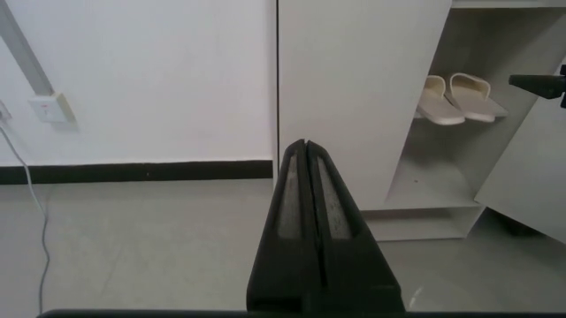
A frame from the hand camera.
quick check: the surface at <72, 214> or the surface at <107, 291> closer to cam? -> The surface at <107, 291>
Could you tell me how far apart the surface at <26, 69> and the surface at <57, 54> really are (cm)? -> ~7.1 centimetres
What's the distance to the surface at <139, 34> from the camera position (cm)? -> ~56.4 centimetres
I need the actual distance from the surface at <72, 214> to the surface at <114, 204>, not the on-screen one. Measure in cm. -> ~9.5 centimetres
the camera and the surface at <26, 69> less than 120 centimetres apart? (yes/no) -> Yes
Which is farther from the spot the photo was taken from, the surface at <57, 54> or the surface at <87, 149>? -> The surface at <87, 149>
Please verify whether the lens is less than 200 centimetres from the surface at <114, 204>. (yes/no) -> Yes
